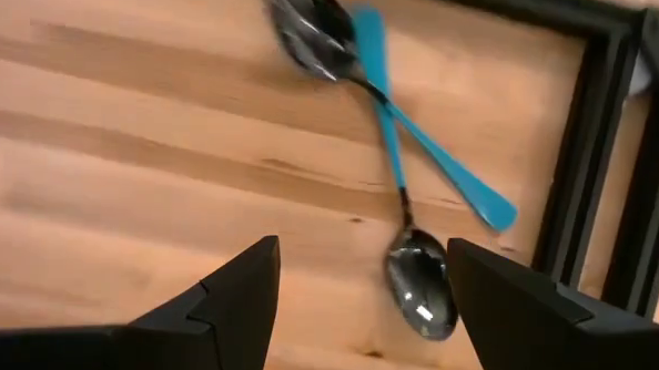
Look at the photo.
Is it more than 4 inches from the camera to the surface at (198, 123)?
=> Yes
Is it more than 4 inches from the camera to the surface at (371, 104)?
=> Yes
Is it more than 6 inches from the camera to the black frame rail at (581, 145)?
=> Yes
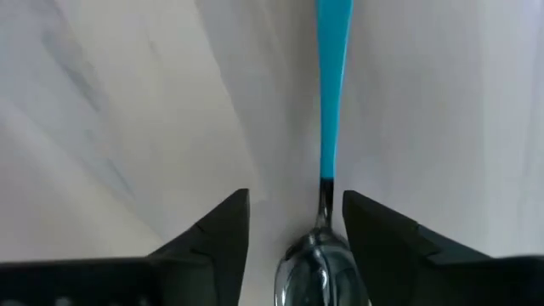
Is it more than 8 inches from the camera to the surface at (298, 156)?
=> No
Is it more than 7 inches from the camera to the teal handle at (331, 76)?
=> No
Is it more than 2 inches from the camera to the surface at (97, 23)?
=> Yes
